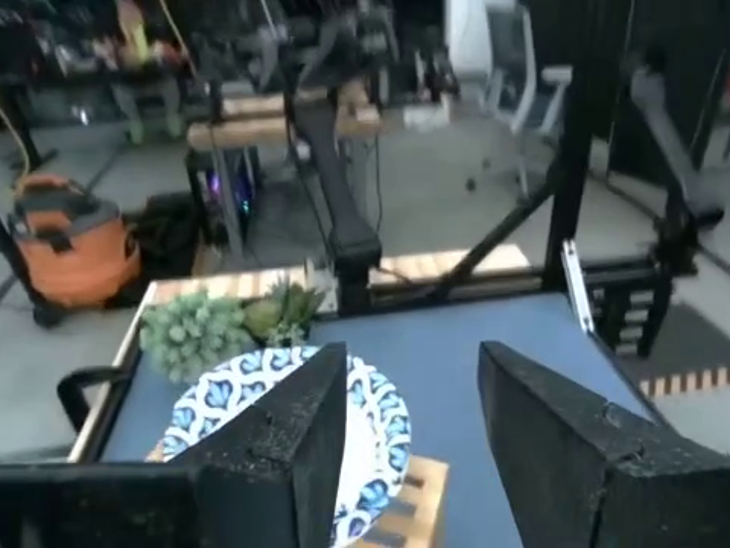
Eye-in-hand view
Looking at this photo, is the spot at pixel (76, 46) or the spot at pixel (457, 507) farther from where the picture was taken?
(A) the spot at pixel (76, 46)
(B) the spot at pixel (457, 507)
A
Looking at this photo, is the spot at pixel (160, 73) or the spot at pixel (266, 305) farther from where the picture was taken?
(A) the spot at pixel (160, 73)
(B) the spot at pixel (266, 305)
A
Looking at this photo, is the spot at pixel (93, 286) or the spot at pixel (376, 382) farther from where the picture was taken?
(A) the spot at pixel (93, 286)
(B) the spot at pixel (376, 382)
A
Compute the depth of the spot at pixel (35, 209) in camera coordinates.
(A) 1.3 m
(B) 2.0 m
B
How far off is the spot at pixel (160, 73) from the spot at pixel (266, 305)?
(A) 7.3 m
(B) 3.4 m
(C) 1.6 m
B
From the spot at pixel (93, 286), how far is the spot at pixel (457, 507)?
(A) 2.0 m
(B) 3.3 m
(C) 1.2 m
A
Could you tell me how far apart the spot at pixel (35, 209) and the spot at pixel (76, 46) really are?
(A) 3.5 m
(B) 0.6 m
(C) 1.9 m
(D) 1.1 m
C
